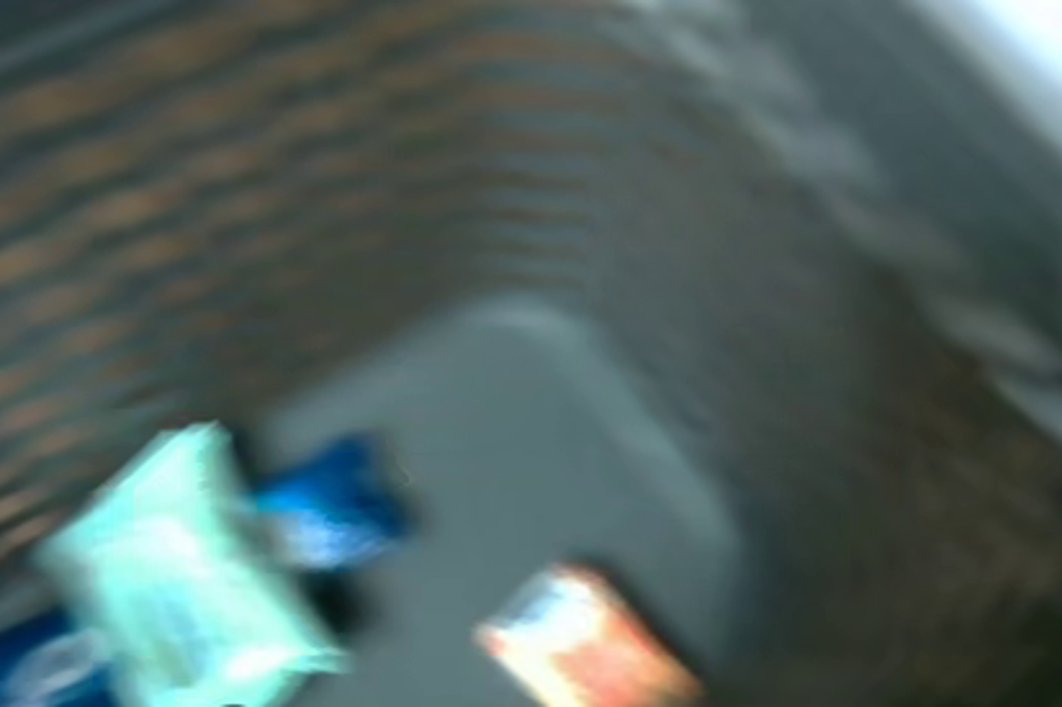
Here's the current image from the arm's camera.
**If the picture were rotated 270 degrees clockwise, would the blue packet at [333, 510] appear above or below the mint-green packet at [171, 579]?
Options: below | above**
above

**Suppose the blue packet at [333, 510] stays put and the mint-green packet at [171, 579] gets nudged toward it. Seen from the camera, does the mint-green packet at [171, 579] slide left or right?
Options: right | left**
right

